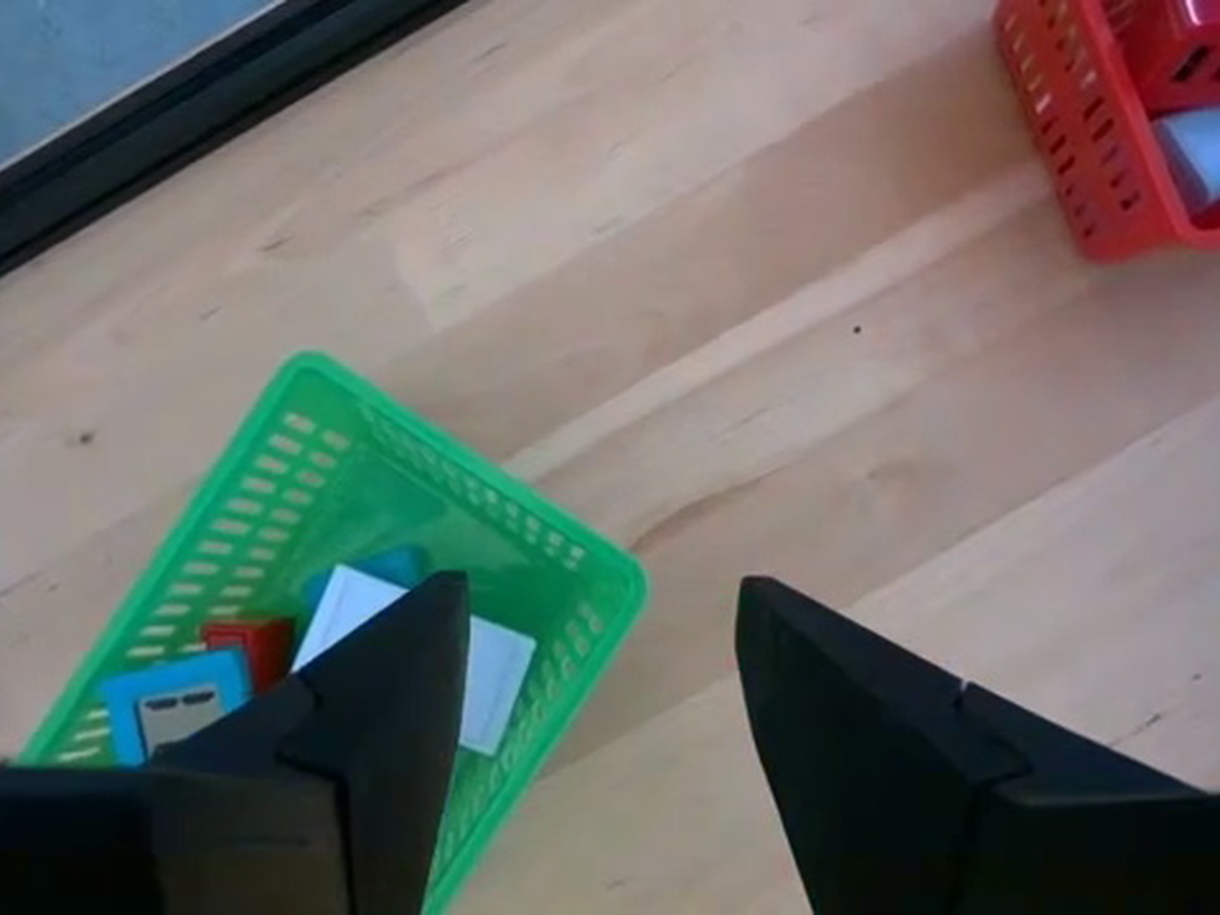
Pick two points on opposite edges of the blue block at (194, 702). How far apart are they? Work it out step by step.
True span ≈ 3.8 cm
Edges: (110, 724), (248, 689)
Span in the image = sqrt((248 - 110)^2 + (724 - 689)^2) = 142 px
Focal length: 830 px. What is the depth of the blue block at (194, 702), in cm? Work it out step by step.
Depth = focal length * true span / span in the image = 830 * 3.8 / 142 = 22.2 cm
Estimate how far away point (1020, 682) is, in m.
0.251
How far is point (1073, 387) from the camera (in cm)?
25.8
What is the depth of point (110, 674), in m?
0.222
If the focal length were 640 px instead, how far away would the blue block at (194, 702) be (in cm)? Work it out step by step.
Depth = focal length * true span / span in the image = 640 * 3.8 / 142 = 17.1 cm
